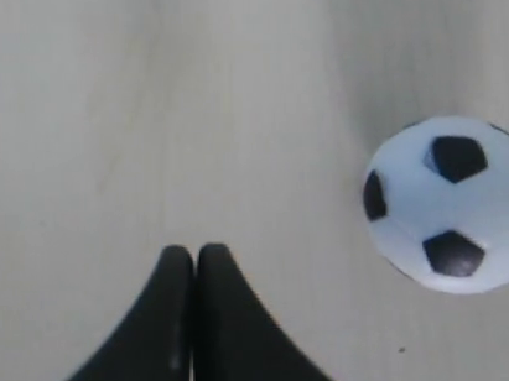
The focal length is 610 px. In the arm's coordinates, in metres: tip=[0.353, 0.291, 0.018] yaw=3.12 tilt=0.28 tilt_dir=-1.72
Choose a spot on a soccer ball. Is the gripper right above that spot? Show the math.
Soccer ball: at (457, 205)
Spot straight below the gripper: (193, 255)
Gap right in the picture ≈ 0.046 m
Gap up in the picture ≈ 0.020 m
Picture right, in the arm's axes = (cos(yaw), sin(yaw)) = (cos(3.12), sin(3.12)) = (-1.000, 0.022)
Picture up, in the arm's axes = (-sin(yaw), cos(yaw)) = (-0.022, -1.000)
Move = gap right × picture right + gap up × picture up = 0.046 × (-1.000, 0.022) + 0.020 × (-0.022, -1.000) = (-0.046, -0.019) m
Target = tip + move = (0.353, 0.291) + (-0.046, -0.019) = (0.307, 0.272) m
Length of the move = √((-0.046)² + (-0.019)²) = 0.050 m
Lined up (within 0.02 m)? 0.050 ≥ 0.02, so no
